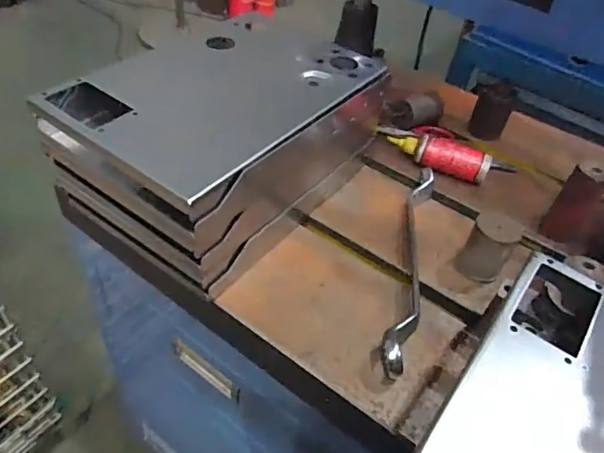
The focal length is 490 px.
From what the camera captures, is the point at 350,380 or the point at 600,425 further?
the point at 350,380

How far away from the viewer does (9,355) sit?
84.1cm

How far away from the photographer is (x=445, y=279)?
0.511m

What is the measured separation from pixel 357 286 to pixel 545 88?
102.9 centimetres

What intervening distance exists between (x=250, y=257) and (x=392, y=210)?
191mm

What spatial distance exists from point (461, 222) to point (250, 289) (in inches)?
10.31

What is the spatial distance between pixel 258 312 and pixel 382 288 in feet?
0.421

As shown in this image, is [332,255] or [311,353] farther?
[332,255]

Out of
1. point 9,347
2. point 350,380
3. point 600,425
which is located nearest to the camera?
point 600,425

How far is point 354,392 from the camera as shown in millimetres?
420

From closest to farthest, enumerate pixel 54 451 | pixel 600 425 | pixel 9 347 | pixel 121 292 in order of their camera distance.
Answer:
pixel 600 425
pixel 9 347
pixel 121 292
pixel 54 451

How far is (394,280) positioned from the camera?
0.507m

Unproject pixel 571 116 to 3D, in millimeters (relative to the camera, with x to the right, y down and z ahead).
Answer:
(680, -277, 1234)

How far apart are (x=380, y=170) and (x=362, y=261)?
168mm

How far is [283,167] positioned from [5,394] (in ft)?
2.405

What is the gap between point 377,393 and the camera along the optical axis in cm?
41.9

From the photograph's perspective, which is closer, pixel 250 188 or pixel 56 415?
pixel 250 188

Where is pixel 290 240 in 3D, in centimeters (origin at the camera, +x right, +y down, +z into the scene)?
(-1.2, 1.5, 53.0)

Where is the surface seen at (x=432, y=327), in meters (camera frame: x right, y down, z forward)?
(0.126, 0.097, 0.469)

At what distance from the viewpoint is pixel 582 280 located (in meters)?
0.362

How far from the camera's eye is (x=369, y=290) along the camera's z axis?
49.5cm

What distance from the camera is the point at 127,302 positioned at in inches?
38.73

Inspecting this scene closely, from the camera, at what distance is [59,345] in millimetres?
1282
